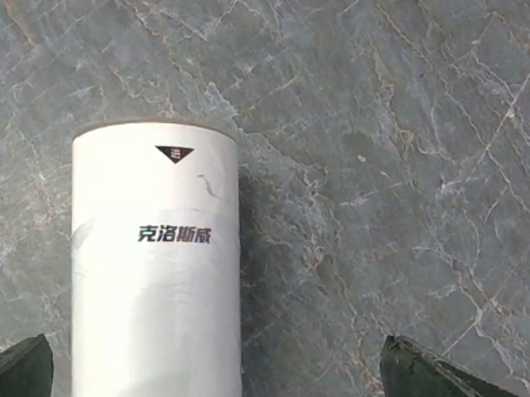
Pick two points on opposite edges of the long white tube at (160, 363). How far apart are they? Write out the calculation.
Actual span ≈ 6.0 cm
Opposite edges: (72, 363), (239, 363)
Apparent span = 239 − 72 = 167 px
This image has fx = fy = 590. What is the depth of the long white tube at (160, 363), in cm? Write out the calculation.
Depth = focal length × actual span ÷ apparent span = 590 × 6.0 ÷ 167 = 21.2 cm
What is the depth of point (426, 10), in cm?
26.6
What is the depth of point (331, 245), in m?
0.26
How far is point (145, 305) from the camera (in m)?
0.20
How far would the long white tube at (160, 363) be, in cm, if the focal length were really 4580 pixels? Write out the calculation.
Depth = focal length × actual span ÷ apparent span = 4580 × 6.0 ÷ 167 = 164.6 cm
